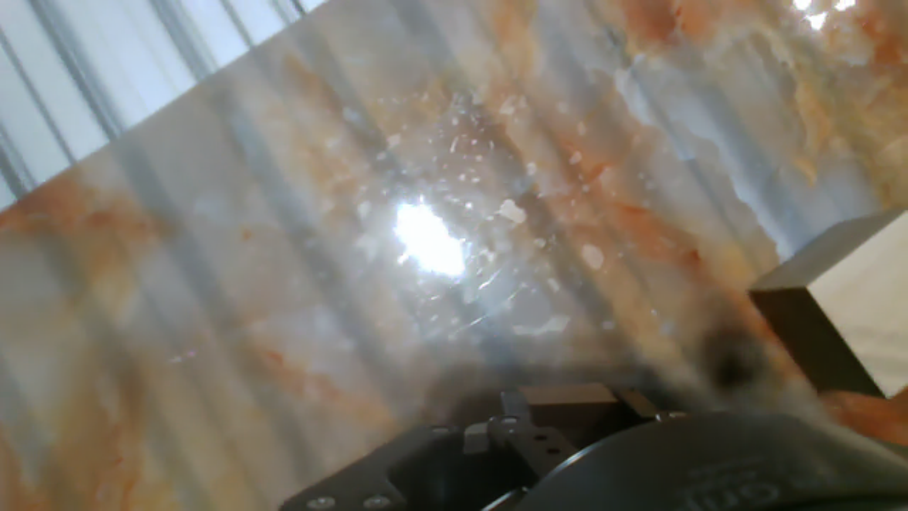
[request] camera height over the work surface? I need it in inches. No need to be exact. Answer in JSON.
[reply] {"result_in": 11}
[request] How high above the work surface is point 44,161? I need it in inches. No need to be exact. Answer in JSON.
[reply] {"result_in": 0}
